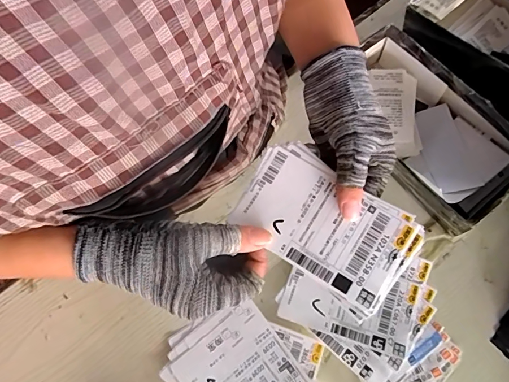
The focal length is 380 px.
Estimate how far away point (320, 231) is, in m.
0.29
